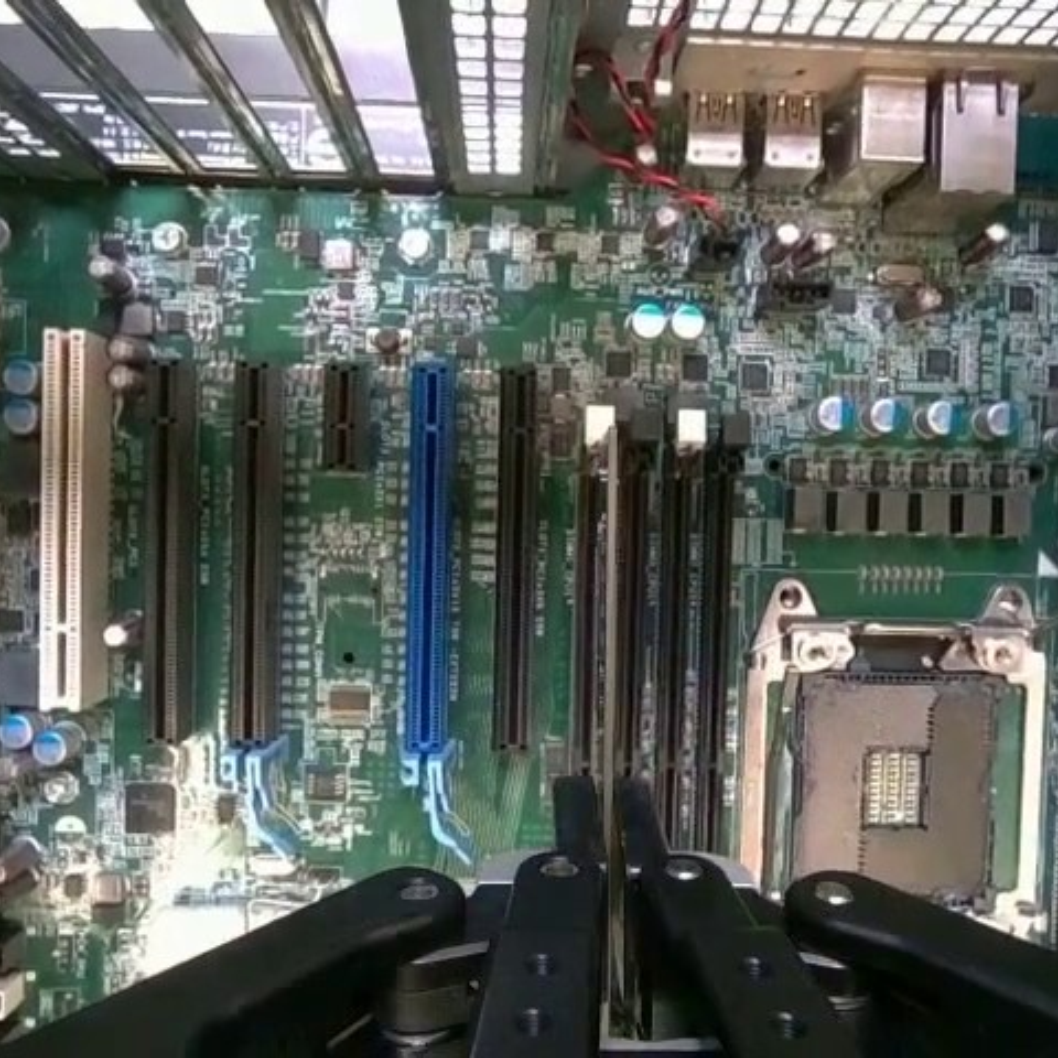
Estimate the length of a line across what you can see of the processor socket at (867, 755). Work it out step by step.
Real span ≈ 7.5 cm
Endpoints: (745, 753), (1040, 759)
Span in the image = √((1040 - 745)² + (759 - 753)²) = 295 px
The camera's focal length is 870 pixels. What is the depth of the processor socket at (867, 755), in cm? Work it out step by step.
Distance = focal length × real span / span in the image = 870 × 7.5 / 295 = 22.1 cm
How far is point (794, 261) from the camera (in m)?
0.210
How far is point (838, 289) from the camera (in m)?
0.213
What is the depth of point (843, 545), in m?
0.214
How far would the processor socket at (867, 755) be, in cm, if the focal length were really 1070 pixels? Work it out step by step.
Distance = focal length × real span / span in the image = 1070 × 7.5 / 295 = 27.2 cm
